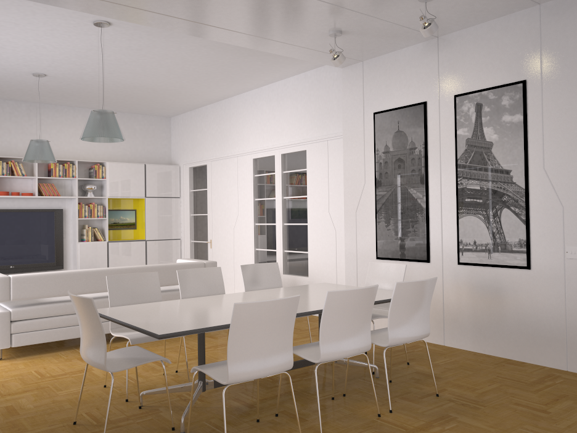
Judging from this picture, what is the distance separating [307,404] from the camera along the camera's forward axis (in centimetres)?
410

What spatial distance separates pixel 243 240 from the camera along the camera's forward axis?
9187 mm

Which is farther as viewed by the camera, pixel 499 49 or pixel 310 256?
pixel 310 256

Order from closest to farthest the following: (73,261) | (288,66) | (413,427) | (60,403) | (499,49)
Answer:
1. (413,427)
2. (60,403)
3. (499,49)
4. (288,66)
5. (73,261)

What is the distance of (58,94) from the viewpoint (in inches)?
354

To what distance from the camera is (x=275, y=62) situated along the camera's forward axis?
738 cm

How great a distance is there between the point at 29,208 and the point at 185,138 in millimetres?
3107

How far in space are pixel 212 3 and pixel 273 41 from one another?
1.20m

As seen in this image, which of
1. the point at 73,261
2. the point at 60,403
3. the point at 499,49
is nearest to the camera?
the point at 60,403

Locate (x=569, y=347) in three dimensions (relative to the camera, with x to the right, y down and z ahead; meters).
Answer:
(2.49, 1.16, 4.85)

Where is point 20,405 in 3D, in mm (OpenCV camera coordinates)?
(-2041, 1439, 4182)

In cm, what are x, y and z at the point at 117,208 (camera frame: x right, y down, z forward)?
(-327, -15, 1045)

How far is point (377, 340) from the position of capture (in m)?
4.14

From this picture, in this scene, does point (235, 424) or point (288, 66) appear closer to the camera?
point (235, 424)

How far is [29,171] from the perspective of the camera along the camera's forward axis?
9485 millimetres

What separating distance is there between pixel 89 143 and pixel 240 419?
306 inches

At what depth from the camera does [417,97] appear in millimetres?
6125

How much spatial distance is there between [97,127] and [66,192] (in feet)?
15.7

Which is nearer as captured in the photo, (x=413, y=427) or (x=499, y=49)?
(x=413, y=427)

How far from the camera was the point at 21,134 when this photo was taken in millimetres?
9498

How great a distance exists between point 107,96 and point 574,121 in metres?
7.24

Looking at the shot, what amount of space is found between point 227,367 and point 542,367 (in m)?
3.29

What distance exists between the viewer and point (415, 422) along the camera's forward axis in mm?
3723
